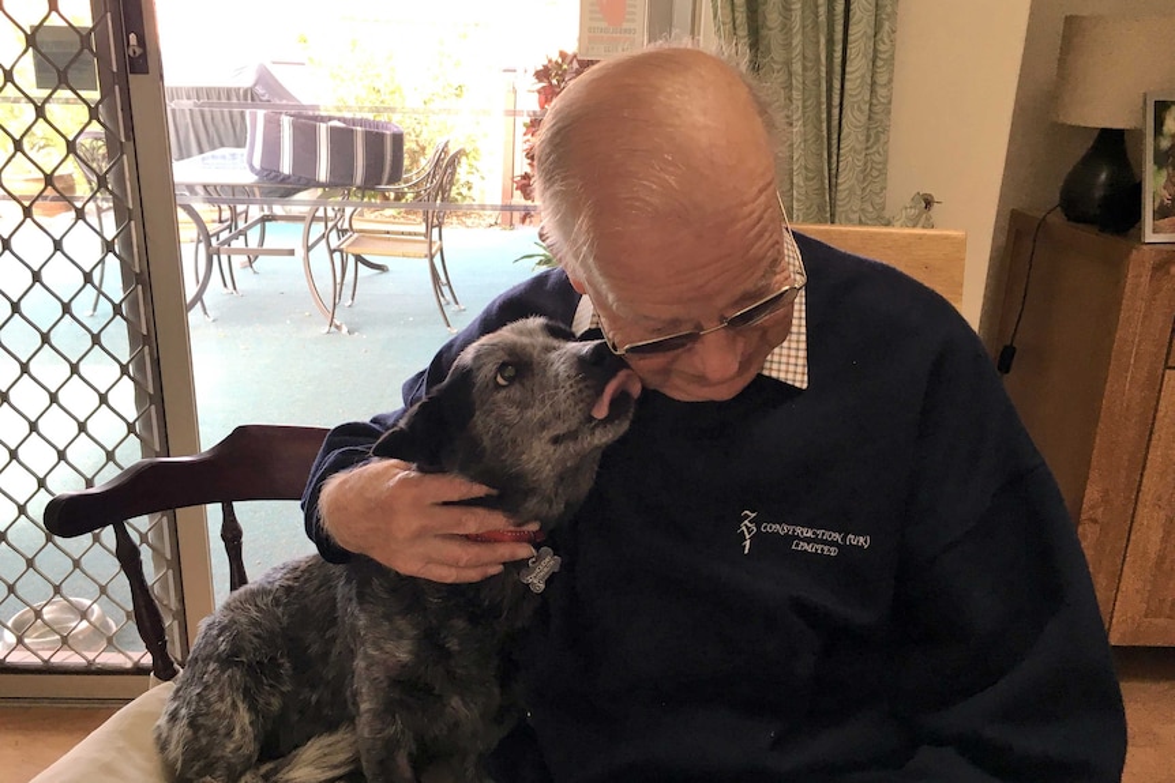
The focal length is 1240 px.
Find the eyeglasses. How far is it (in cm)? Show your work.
Pixel: (727, 322)
Edges: (618, 354), (806, 283)
Size in the image = √((806 − 618)² + (354 − 283)²) = 201 px
True size ≈ 13.5 cm
Depth = focal length × true size / size in the image = 1240 × 13.5 / 201 = 83.3 cm
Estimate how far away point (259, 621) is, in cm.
95.4
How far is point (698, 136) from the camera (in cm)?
77.6
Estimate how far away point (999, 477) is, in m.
0.84
